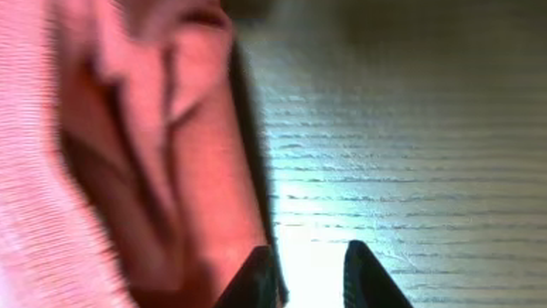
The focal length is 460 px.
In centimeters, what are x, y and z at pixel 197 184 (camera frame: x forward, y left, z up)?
(15.0, 2.4, -0.9)

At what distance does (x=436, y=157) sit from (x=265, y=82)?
61 millimetres

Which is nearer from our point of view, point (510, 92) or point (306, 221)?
point (510, 92)

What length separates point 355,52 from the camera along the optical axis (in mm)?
141

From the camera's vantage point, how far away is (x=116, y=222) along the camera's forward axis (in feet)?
0.476

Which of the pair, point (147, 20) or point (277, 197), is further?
point (277, 197)

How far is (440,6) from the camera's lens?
13.3cm

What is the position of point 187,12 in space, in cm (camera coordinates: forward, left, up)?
(13.0, 2.4, 4.1)

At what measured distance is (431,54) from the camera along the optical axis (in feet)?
0.451

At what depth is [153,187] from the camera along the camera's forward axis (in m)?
0.147

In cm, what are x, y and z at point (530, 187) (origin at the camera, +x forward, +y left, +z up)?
(14.4, -8.4, -1.1)

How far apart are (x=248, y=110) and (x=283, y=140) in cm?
1.5

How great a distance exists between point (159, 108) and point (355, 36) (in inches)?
2.50

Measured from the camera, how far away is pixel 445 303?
6.28 inches

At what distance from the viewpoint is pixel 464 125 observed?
14.2cm

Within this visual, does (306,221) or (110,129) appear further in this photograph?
(306,221)

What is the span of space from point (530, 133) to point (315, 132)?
0.225ft

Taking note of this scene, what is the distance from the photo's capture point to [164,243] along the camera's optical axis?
6.01 inches

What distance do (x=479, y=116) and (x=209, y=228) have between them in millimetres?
94

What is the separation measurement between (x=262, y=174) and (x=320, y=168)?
0.020 metres

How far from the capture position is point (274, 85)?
14.7 cm
